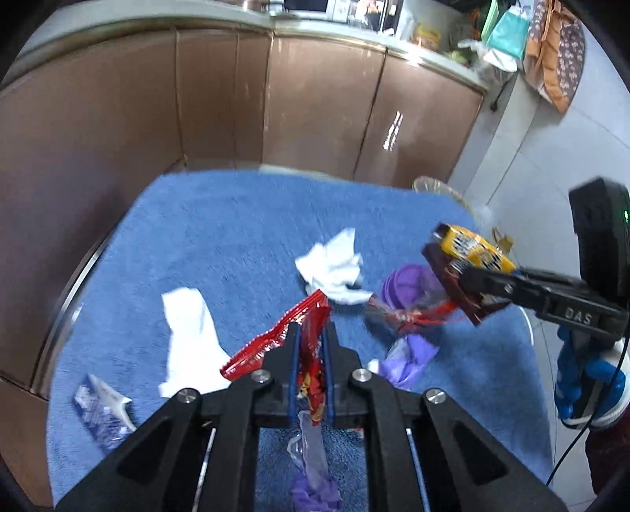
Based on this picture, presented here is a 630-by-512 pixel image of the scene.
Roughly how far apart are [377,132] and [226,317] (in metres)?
0.960

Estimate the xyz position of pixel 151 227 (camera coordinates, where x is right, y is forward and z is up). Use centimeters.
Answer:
(-19.8, 24.8, 4.5)

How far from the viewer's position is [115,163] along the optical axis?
26.2 centimetres

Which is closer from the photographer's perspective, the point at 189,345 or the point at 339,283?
the point at 189,345

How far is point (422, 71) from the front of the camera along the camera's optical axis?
624mm

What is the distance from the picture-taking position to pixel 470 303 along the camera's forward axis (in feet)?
0.488

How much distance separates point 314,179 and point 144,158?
316mm

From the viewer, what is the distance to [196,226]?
259 millimetres

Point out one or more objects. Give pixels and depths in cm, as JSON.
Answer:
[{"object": "blue towel", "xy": [237, 229], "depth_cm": 26.5}]

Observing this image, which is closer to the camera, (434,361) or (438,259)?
(438,259)

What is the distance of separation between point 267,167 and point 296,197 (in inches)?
34.65

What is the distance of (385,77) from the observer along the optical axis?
681mm

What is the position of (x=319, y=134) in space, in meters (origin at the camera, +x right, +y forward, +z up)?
(0.029, 0.922, 0.553)

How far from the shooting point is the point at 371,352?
0.646ft

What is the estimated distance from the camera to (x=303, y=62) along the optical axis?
682mm

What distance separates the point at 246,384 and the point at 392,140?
1.053m

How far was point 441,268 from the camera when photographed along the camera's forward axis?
165 mm

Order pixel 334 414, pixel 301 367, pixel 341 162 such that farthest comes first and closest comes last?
pixel 341 162
pixel 301 367
pixel 334 414
